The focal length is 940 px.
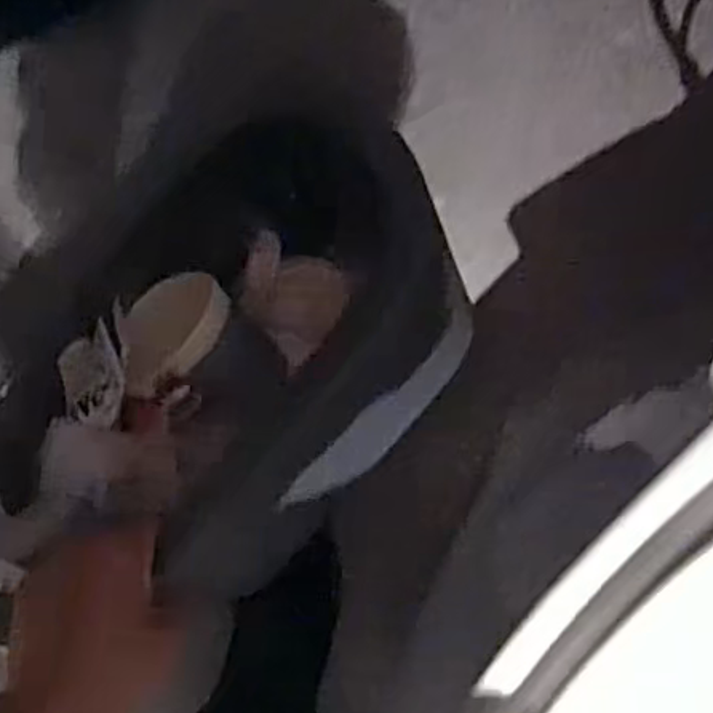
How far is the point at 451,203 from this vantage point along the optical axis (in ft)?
2.65

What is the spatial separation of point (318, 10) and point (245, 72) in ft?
0.27

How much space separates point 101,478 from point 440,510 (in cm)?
38.2

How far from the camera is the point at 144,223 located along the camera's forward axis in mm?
836

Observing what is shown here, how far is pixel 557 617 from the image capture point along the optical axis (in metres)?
0.40

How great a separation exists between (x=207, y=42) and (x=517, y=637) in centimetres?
60.7

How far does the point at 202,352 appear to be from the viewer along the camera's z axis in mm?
482

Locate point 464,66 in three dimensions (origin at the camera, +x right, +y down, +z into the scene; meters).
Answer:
(0.092, -0.248, 0.809)

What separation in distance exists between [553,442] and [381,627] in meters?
0.21

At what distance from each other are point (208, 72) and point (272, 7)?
0.258 ft

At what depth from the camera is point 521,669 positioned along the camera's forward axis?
402 mm

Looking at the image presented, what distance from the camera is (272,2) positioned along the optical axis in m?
0.81

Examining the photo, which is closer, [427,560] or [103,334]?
[103,334]

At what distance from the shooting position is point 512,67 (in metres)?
0.81

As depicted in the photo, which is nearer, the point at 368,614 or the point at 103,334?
the point at 103,334

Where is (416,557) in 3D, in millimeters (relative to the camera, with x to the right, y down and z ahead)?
(50, 168, 787)

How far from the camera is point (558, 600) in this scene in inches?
15.95

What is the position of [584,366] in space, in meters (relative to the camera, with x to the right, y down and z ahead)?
(0.194, 0.009, 0.805)

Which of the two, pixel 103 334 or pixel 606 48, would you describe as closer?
pixel 103 334

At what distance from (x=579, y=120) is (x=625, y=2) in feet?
0.37

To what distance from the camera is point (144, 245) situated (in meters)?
0.84
